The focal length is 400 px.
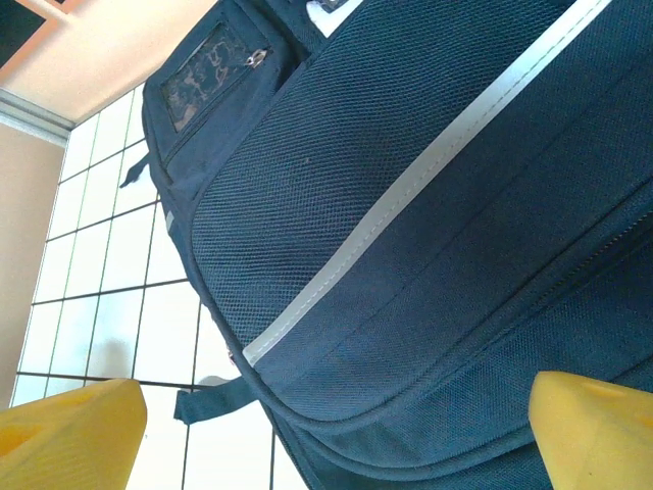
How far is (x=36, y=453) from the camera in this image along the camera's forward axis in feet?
0.203

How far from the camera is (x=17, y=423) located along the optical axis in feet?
0.233

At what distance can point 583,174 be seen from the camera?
0.126m

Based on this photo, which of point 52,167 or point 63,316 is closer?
point 63,316

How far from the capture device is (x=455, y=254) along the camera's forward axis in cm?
14.2

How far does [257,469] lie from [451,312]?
0.229 m

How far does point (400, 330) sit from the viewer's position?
0.494ft

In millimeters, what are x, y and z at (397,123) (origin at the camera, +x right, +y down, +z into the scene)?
(30, -53, 168)

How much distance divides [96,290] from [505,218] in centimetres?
51.2

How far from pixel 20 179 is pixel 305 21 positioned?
26.60 inches

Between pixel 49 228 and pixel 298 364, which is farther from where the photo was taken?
pixel 49 228

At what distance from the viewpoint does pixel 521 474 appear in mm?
152

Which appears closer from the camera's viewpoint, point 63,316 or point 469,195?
point 469,195

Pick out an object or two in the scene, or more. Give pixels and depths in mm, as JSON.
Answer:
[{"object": "backpack", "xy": [408, 204], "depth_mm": 154}]

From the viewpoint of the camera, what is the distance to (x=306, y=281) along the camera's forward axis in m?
0.175

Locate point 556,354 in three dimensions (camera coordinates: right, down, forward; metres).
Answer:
(0.080, 0.037, 0.139)

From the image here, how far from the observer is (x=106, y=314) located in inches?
18.70

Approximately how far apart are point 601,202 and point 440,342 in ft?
0.224
